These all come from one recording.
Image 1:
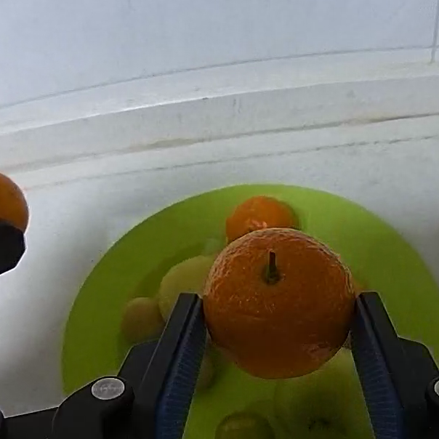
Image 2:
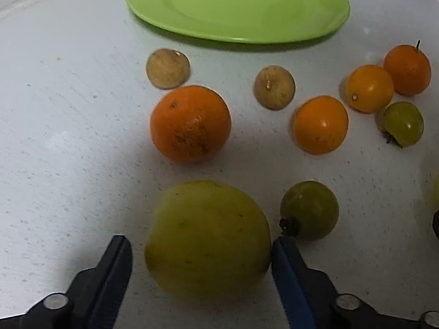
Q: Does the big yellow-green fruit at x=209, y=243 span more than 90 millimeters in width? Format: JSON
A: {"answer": false}
